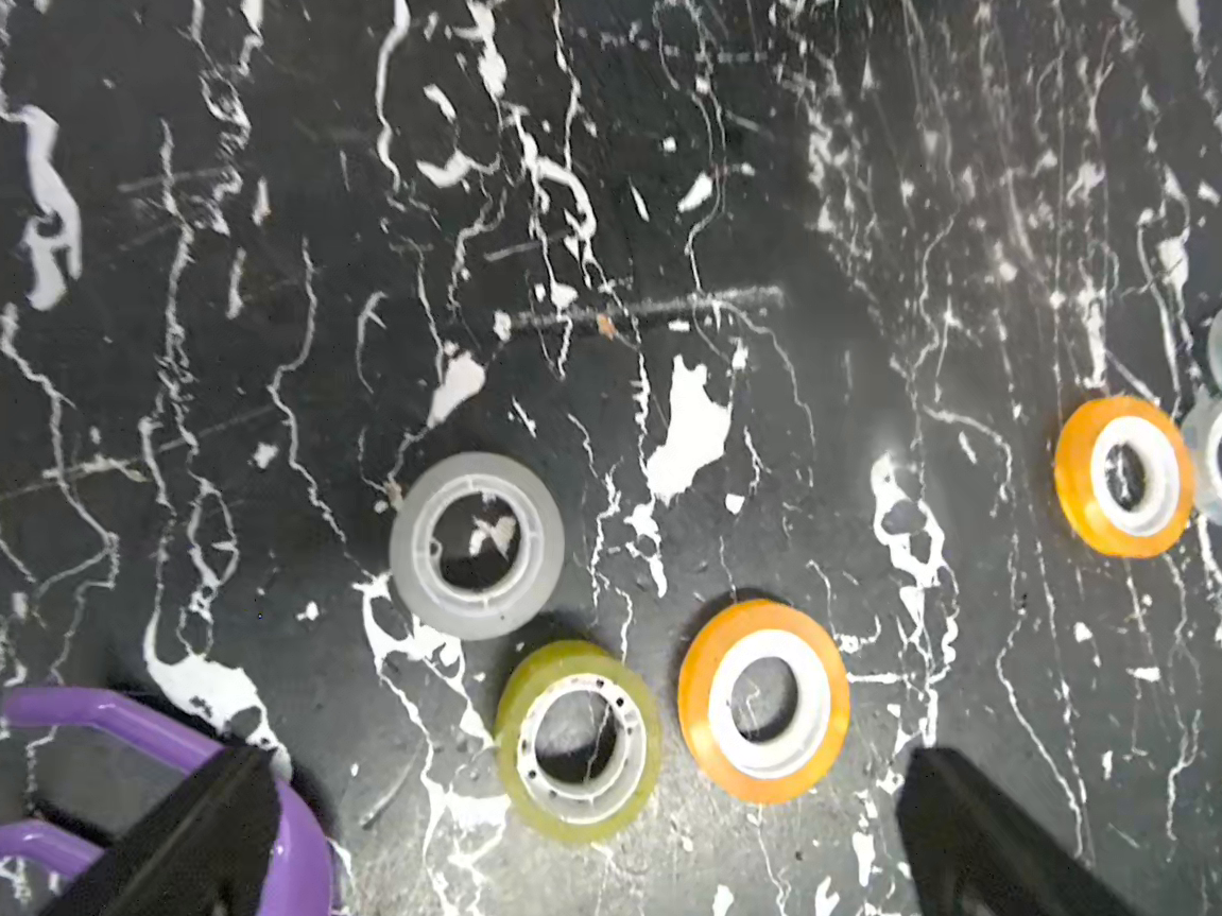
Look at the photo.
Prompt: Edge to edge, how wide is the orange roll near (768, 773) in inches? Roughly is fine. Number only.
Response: 2

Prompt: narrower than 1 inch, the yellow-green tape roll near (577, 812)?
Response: No

